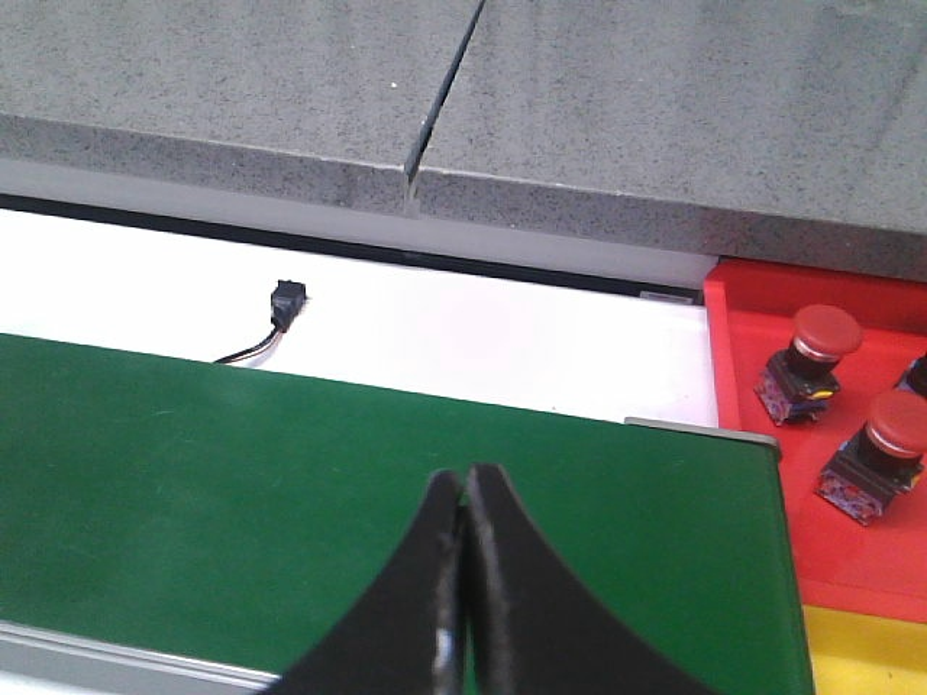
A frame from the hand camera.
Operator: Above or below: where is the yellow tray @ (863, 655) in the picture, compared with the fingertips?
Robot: below
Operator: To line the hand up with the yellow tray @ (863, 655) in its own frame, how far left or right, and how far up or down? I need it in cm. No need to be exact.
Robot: right 19 centimeters / down 20 centimeters
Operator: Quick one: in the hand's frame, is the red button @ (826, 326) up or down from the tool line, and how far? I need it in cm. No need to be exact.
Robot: down 7 centimeters
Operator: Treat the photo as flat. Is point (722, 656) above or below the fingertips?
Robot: below
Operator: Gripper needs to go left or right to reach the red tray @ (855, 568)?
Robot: right
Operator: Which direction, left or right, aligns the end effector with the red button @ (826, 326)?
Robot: right
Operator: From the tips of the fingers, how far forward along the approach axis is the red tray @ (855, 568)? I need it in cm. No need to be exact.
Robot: 22 centimeters
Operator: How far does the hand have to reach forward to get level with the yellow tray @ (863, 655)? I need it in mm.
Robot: 178 millimeters
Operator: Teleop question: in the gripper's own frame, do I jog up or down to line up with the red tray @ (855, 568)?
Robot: down
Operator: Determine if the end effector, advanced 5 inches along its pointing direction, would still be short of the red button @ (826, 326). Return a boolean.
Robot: true
